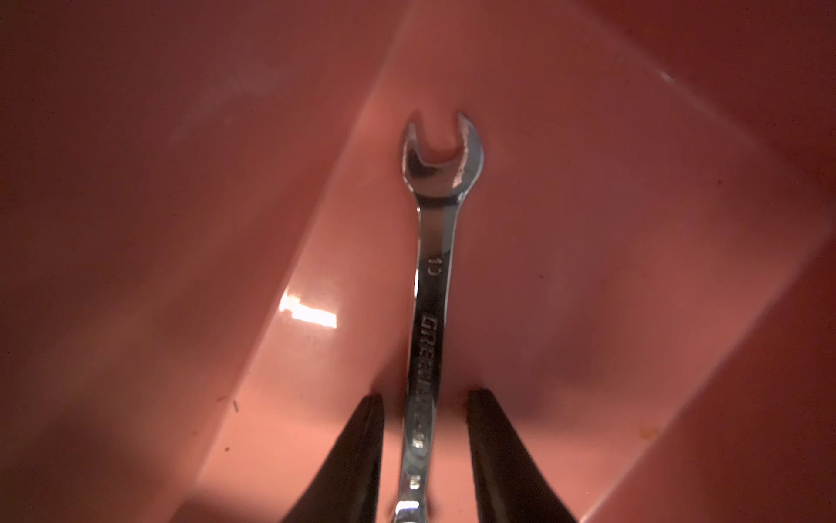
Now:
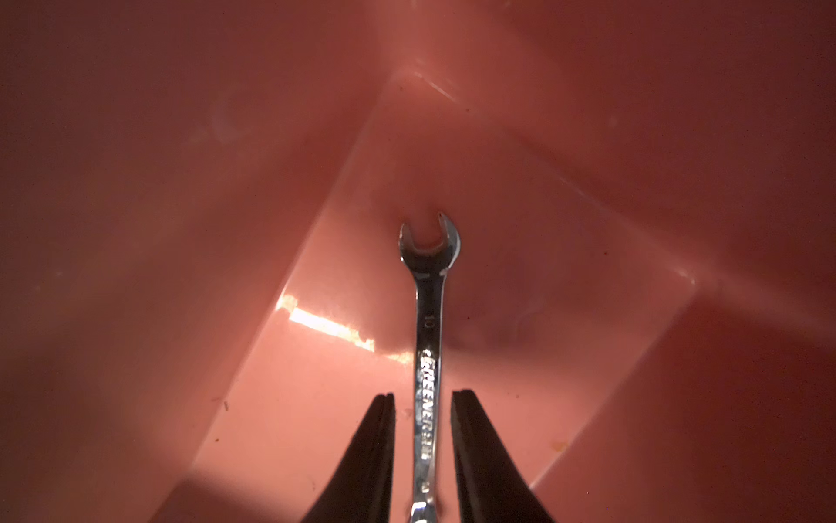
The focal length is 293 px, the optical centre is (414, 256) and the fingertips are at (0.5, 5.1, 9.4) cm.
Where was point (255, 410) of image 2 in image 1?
[265, 414]
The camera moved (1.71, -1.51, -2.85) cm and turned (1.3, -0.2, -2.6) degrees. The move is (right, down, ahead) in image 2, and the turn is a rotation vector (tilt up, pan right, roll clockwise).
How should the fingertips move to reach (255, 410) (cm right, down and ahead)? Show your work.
Same point in image 1: (265, 414)
Lens distortion: small
With the camera's turn undone = (265, 414) rotated by (-1.3, 0.2, 2.6) degrees = (257, 415)
Disparity in y = 415 - 410 = 5 px, too small to triangulate
Depth by eye ≈ 12.0 cm
Right of the camera ≈ -6.5 cm
Down from the camera ≈ 5.9 cm
Offset = (right, down, depth) - fingertips = (-6.5, 5.9, 12.0) - (0.5, 5.1, 9.4) = (-7.0, 0.8, 2.6) cm
Between the fingers? no
